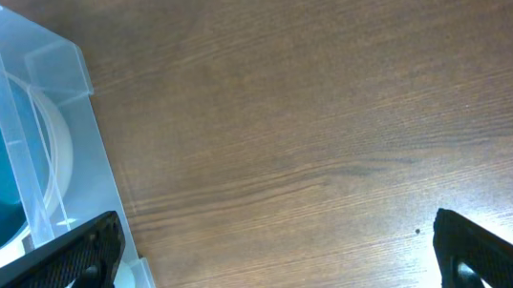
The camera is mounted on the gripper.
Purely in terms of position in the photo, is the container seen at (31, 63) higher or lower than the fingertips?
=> Higher
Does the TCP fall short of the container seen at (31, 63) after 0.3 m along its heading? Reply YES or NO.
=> NO
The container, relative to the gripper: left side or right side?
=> Left
